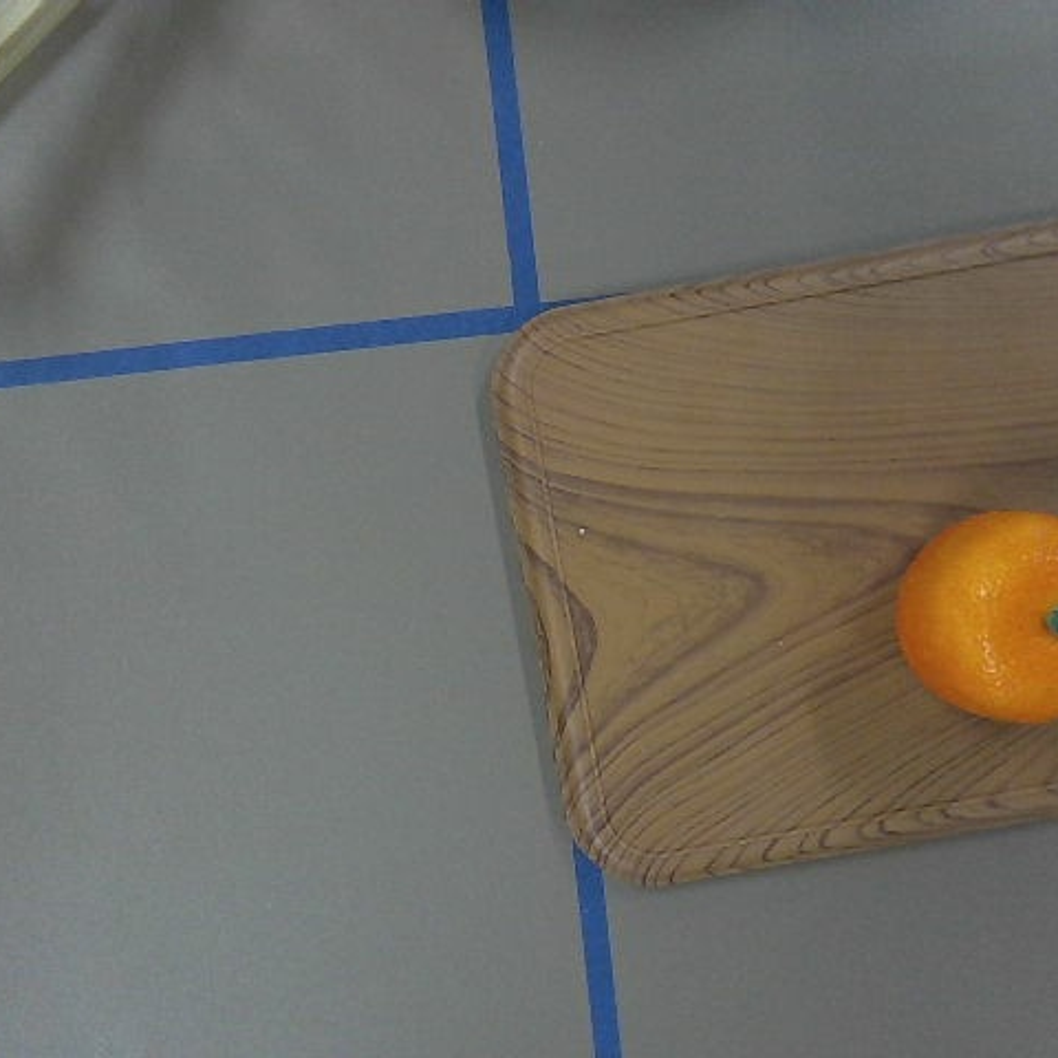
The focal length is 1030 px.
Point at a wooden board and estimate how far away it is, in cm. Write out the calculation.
Location: (737, 452)
Endpoints: (842, 263), (942, 832)
Apparent span = √((942 - 842)² + (832 - 263)²) = 578 px
Real span ≈ 21.3 cm
Depth = focal length · real span / apparent span = 1030 · 21.3 / 578 = 38.0 cm
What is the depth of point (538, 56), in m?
0.394
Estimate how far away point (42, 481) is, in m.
0.395
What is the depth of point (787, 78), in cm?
39.2
